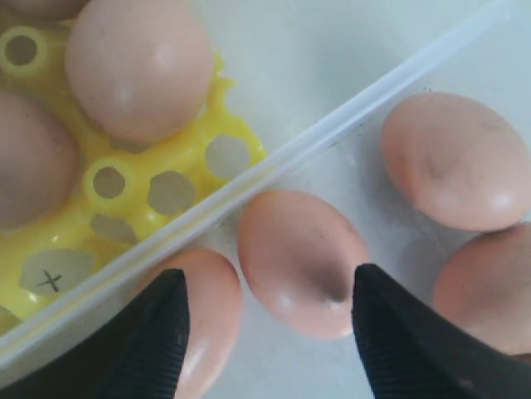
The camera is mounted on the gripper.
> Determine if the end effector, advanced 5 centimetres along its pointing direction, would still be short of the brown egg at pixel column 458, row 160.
No
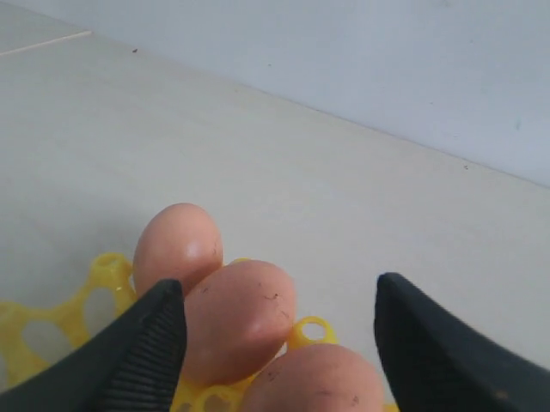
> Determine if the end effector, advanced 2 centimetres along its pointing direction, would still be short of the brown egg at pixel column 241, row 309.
Yes
